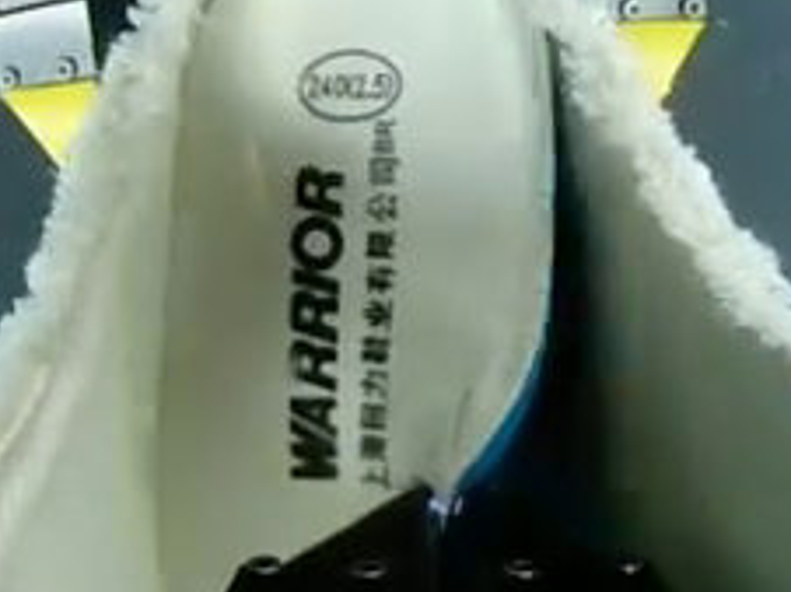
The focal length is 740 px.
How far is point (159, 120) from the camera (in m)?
0.090
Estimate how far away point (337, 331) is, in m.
0.099
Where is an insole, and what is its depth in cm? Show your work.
Location: (362, 194)
Edge pixels: (173, 243), (547, 270)
Size in the image = √((547 − 173)² + (270 − 243)²) = 375 px
Real size ≈ 5.1 cm
Distance = focal length × real size ÷ size in the image = 740 × 5.1 ÷ 375 = 10.1 cm
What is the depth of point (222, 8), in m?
0.093
